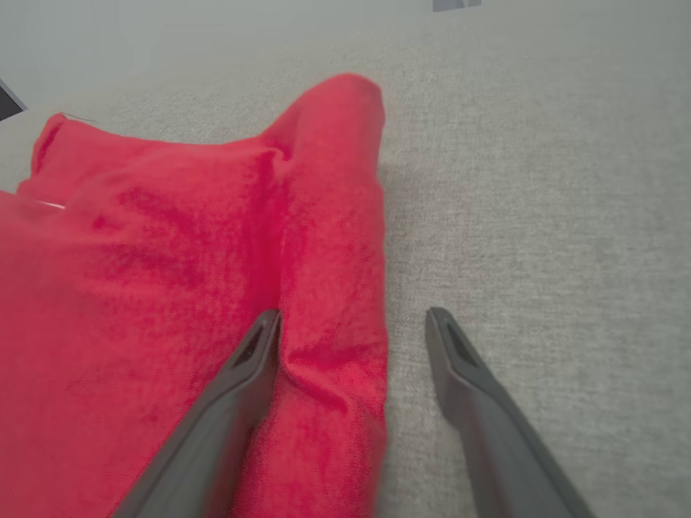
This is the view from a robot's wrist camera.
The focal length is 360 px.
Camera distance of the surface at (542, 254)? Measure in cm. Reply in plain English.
It's about 10.3 cm away.
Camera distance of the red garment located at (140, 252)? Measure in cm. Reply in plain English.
It's about 10.8 cm away.
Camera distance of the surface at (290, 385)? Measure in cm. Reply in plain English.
It's about 8.8 cm away.
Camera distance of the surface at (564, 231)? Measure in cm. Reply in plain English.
It's about 10.6 cm away.
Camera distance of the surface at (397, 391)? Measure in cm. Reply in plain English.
It's about 9.0 cm away.
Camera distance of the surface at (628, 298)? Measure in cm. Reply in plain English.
It's about 8.8 cm away.
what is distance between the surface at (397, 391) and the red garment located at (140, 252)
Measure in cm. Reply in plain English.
8.6 cm or so.
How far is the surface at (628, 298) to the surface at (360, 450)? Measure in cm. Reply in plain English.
About 7.8 cm.
